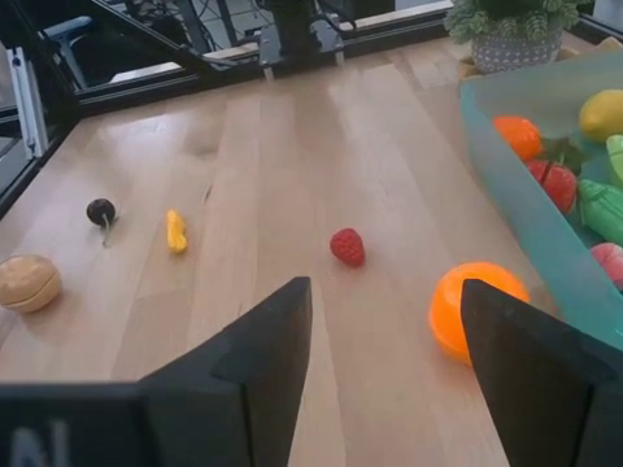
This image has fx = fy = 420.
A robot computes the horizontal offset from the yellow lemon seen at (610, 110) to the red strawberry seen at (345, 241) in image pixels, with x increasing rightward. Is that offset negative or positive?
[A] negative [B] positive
[A]

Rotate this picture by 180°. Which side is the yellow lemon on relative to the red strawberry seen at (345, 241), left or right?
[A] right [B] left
[B]

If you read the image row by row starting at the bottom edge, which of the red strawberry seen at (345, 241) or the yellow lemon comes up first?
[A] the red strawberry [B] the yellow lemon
[A]

